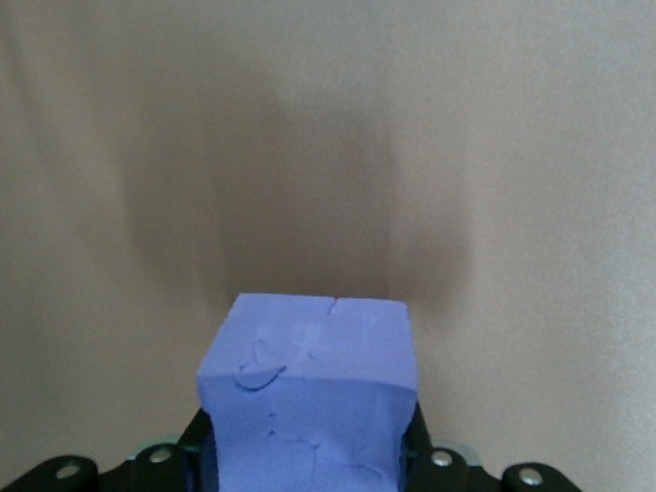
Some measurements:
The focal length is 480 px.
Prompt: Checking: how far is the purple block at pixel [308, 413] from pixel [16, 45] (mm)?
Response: About 232 millimetres apart.

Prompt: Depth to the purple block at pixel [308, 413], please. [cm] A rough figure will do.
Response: Around 12 centimetres.

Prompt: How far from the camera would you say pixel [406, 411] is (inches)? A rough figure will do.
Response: Somewhere near 5 inches.

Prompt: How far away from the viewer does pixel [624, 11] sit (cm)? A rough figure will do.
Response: 16 centimetres, roughly.

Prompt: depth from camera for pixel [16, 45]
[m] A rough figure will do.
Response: It's about 0.24 metres away.

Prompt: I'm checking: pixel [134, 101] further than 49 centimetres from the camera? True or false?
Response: false

